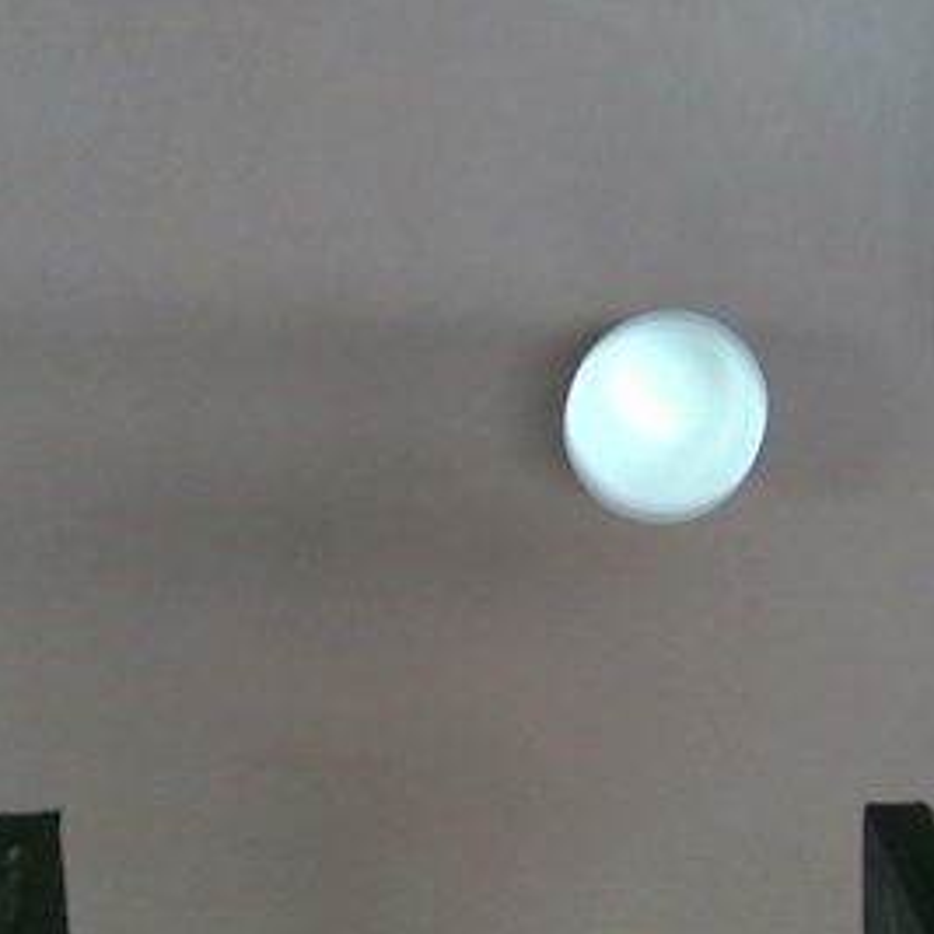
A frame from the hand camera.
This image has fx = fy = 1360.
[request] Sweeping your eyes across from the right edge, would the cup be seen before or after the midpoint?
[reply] before
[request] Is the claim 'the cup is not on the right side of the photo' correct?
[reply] no
